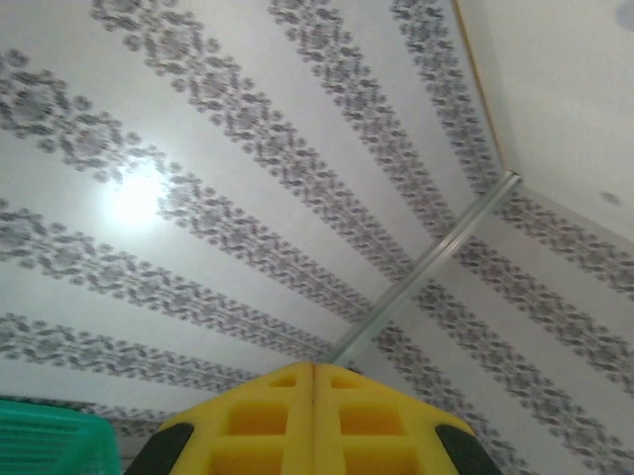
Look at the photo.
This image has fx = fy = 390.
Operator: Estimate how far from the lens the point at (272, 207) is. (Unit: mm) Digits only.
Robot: 593
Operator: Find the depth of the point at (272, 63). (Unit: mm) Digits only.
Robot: 466
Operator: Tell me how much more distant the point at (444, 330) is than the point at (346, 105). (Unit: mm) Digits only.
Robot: 277
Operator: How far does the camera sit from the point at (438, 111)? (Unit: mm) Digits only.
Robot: 663
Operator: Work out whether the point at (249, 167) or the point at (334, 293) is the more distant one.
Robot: point at (334, 293)
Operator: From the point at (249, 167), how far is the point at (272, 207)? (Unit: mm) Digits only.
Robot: 83
